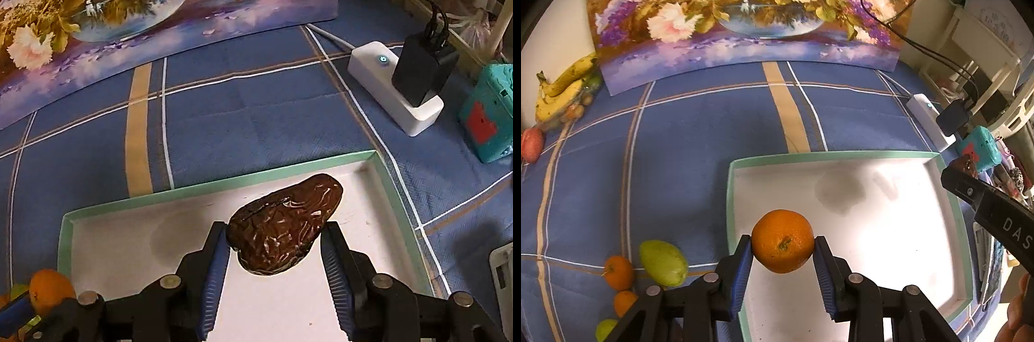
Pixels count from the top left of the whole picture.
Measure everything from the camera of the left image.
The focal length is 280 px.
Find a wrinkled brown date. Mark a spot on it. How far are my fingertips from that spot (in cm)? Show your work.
Where the fingertips would meet: at (275, 234), depth ≈ 12.9 cm
Wrinkled brown date: at (284, 222), depth ≈ 10.8 cm
Forward = object depth - fingertip depth = 10.8 - 12.9 = -2.1 cm
Right of the fingertips ≈ 0.4 cm
Down from the fingertips ≈ -1.1 cm
Distance = sqrt(forward^2 + right^2 + down^2) = sqrt((-2.1)^2 + 0.4^2 + (-1.1)^2) = 2.4 cm
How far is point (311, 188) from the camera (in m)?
0.120
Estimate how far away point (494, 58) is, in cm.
31.3
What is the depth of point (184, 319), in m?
0.064
